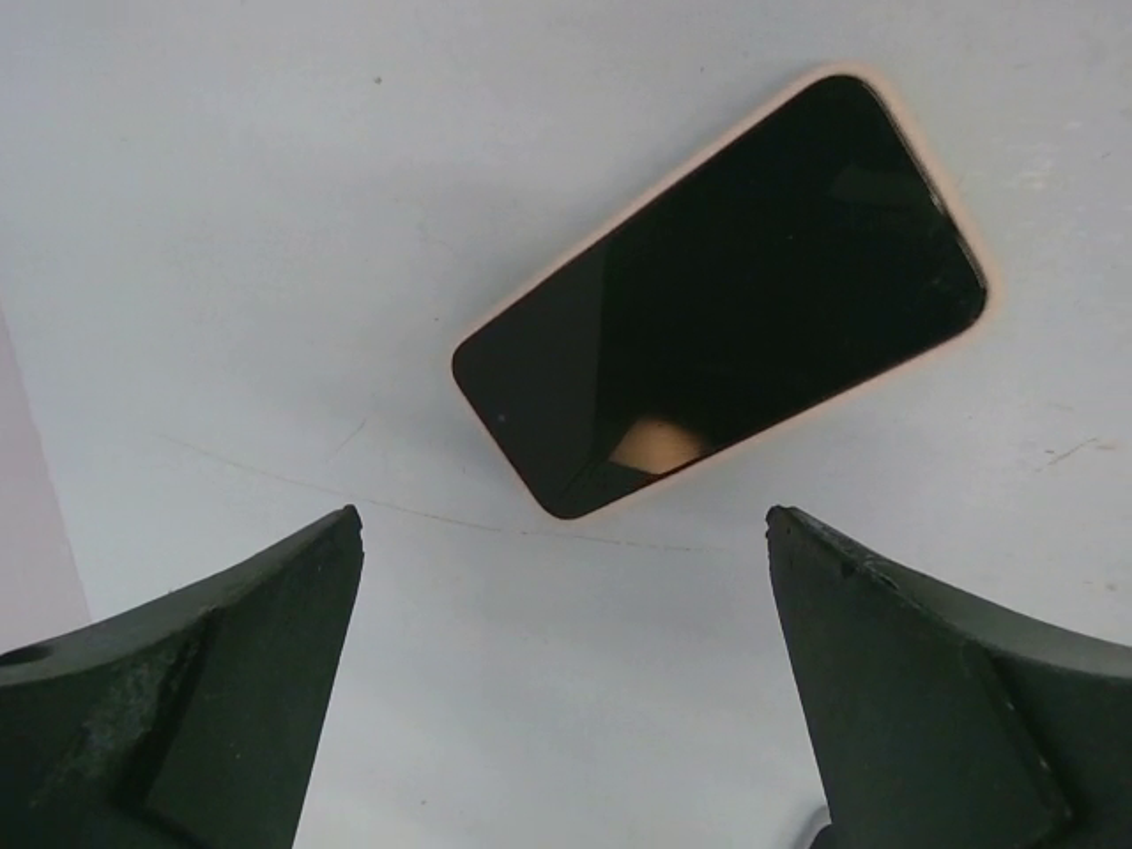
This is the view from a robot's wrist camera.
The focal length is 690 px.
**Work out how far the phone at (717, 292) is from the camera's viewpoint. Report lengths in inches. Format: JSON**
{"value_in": 7.3}

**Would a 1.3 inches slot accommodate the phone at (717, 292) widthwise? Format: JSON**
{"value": false}

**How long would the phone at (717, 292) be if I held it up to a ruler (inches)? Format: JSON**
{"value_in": 5.7}

